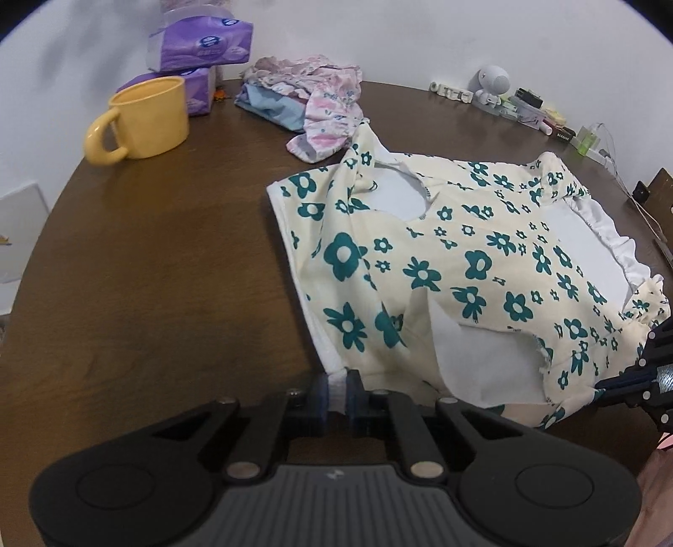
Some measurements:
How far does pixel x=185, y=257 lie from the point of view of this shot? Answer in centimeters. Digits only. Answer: 20.5
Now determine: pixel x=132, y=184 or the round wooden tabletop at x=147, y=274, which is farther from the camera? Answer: pixel x=132, y=184
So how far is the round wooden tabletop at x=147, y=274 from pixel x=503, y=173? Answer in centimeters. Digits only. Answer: 42.3
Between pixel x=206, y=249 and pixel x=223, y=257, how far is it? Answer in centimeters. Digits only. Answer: 1.7
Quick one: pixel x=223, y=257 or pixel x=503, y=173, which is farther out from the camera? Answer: pixel x=503, y=173
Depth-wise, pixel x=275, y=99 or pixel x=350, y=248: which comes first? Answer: pixel x=350, y=248
